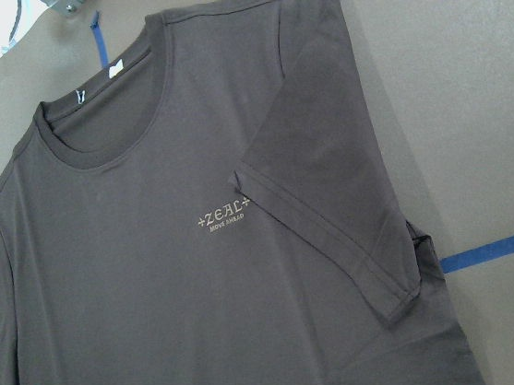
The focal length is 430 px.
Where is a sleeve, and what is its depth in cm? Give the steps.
Pixel: (310, 166)
Edges: (240, 192), (380, 149)
Apparent size = √((380 - 240)² + (192 - 149)²) = 146 px
Actual size ≈ 11.7 cm
Distance = focal length · actual size / apparent size = 430 · 11.7 / 146 = 34.5 cm
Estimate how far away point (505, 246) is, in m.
0.263
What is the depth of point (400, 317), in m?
0.286
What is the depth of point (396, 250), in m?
0.278
